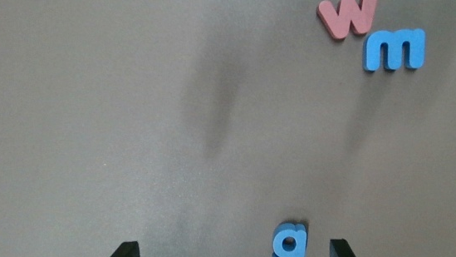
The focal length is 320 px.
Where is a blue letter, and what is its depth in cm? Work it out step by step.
Pixel: (410, 39)
Edges: (364, 51), (424, 48)
Size in pixels = √((424 − 364)² + (51 − 48)²) = 60 px
True size ≈ 3.8 cm
Distance = focal length × true size / size in pixels = 320 × 3.8 / 60 = 20.3 cm
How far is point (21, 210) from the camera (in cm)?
23.0
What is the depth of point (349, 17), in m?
0.195
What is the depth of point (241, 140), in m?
0.220
